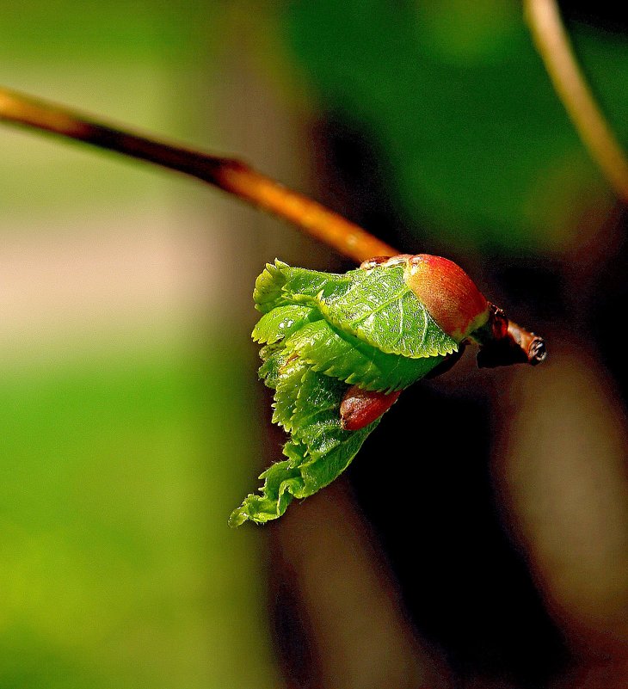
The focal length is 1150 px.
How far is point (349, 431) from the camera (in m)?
0.092
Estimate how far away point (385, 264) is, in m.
0.094
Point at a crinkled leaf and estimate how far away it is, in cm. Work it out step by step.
Location: (356, 359)
Edge pixels: (289, 339), (425, 375)
Span in pixels = √((425 - 289)² + (375 - 339)²) = 141 px
Actual span ≈ 1.1 cm
Distance = focal length · actual span / span in pixels = 1150 · 1.1 / 141 = 9.0 cm
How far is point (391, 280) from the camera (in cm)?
9.2
